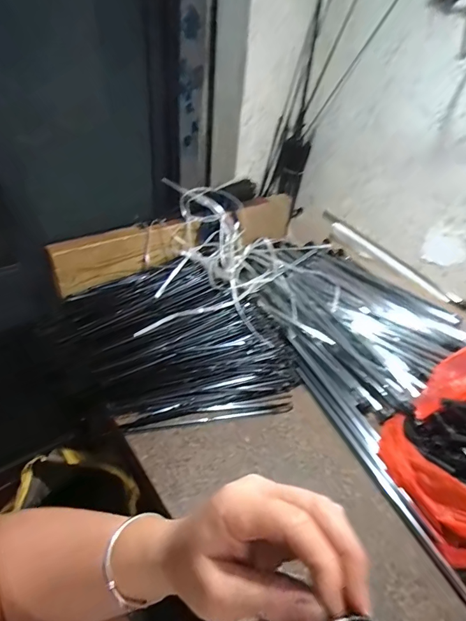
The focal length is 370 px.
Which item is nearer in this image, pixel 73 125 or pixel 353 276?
pixel 353 276

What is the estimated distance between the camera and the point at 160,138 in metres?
1.150

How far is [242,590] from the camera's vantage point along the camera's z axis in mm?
180

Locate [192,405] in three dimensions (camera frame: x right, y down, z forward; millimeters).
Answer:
(-62, 145, 564)

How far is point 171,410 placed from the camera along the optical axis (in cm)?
55.6

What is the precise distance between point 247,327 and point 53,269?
36.6 centimetres

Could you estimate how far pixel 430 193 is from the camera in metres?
0.725

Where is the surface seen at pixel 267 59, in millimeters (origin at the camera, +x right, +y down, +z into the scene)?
(67, -493, 729)

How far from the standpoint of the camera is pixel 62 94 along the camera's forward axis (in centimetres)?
81.5

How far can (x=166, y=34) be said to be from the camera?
0.859 m

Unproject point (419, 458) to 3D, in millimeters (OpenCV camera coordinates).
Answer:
(232, 184, 472)

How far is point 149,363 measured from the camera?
568mm

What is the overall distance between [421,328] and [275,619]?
673mm

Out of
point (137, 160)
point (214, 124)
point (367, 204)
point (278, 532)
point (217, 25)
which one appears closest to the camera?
point (278, 532)

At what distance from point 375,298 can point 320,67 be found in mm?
486

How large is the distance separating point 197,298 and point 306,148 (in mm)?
485

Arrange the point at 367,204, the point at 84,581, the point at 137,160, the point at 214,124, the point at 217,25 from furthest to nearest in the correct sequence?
1. the point at 137,160
2. the point at 367,204
3. the point at 214,124
4. the point at 217,25
5. the point at 84,581

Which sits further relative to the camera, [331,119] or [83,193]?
[83,193]

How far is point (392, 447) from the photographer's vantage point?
50.0cm

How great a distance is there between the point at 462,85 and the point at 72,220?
1.222 meters

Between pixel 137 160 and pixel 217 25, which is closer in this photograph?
pixel 217 25

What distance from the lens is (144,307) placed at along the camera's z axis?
0.646 metres

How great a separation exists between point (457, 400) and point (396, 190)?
1.492ft
